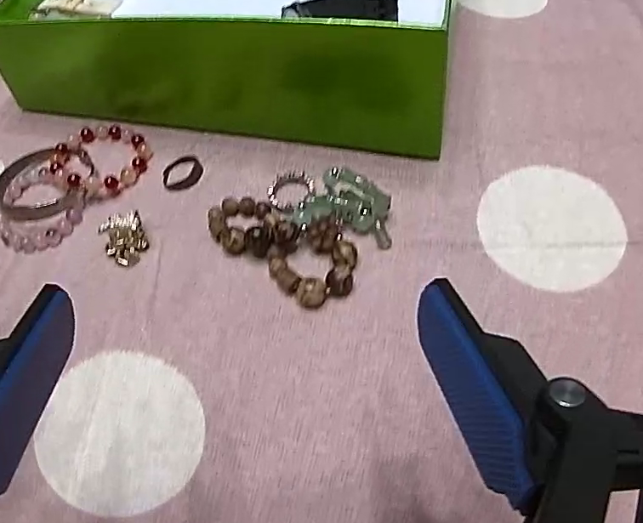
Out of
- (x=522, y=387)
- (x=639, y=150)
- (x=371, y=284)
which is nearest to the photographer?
(x=522, y=387)

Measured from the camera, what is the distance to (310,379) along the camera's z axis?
0.637 ft

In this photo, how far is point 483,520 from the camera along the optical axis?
0.521ft

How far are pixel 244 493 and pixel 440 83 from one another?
0.176 metres

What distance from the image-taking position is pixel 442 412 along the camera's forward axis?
0.182 metres

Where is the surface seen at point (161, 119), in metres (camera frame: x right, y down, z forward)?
(-0.089, -0.077, 0.272)

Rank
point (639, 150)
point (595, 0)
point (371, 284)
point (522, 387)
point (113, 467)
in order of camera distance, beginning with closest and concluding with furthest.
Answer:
point (522, 387), point (113, 467), point (371, 284), point (639, 150), point (595, 0)

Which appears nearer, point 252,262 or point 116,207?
point 252,262

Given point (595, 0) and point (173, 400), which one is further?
point (595, 0)

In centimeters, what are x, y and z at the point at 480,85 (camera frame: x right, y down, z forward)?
(9.2, -9.5, 27.5)

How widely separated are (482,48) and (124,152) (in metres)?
0.223

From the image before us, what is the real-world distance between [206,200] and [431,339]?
0.523 ft

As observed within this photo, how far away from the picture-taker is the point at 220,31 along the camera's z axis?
0.209 m

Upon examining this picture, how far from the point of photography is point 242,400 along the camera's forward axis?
191 millimetres

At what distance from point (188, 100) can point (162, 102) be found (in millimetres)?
18

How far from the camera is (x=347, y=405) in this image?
187 mm

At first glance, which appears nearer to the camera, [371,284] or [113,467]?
[113,467]

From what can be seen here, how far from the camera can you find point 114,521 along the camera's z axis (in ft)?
0.541

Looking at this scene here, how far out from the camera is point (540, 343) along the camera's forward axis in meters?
0.192

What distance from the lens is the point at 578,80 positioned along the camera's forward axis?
26.9cm

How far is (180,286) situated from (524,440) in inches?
6.78

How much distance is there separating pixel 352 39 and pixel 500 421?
0.540ft

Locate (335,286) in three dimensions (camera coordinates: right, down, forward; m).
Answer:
(0.006, 0.010, 0.210)
